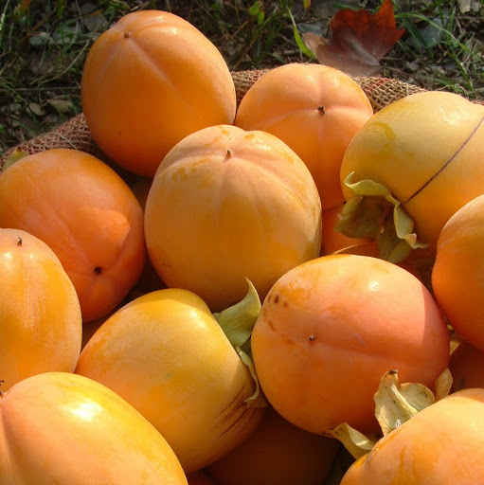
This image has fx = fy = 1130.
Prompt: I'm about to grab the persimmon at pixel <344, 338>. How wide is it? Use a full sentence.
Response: Width-wise, the persimmon at pixel <344, 338> comes in at 7.3 cm.

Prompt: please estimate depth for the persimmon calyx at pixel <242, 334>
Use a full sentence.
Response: From the lens, the persimmon calyx at pixel <242, 334> is about 47.8 cm away.

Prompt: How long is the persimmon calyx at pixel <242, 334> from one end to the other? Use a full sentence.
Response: The span of the persimmon calyx at pixel <242, 334> along its longest direction is 5.4 cm.

